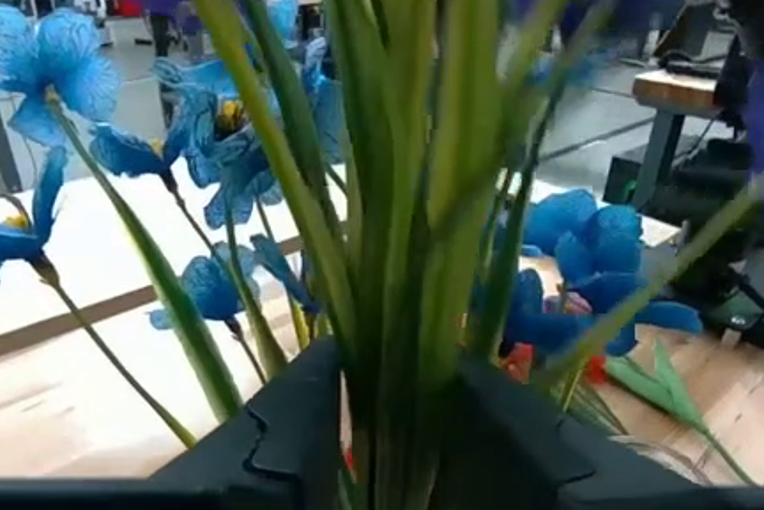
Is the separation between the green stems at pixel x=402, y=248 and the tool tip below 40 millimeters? Yes.
